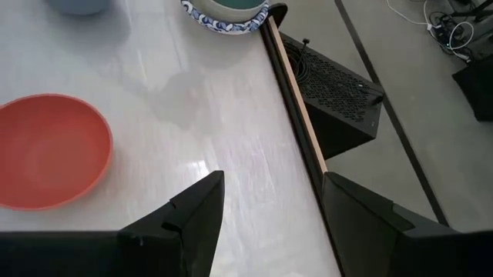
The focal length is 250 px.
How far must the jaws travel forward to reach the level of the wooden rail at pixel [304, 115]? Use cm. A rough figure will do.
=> Roughly 39 centimetres ahead of the tips.
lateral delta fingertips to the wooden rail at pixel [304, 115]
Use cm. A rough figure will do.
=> Best guess: 10 centimetres right.
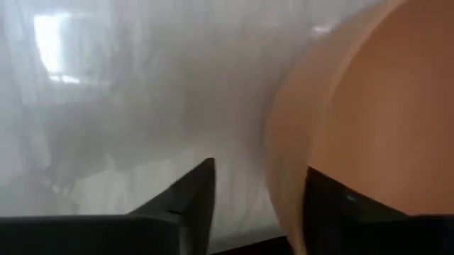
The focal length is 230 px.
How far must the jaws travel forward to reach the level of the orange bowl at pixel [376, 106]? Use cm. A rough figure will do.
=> Roughly 6 centimetres ahead of the tips.
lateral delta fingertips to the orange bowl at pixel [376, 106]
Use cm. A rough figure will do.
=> Best guess: 9 centimetres right.
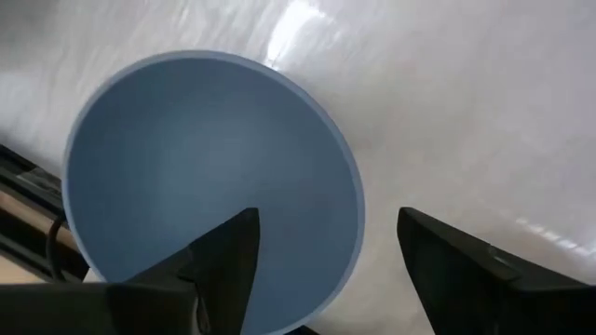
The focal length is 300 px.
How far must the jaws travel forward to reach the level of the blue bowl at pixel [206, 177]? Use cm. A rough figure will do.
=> Roughly 8 centimetres ahead of the tips.
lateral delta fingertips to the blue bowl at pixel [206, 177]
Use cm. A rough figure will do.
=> Best guess: 7 centimetres left.
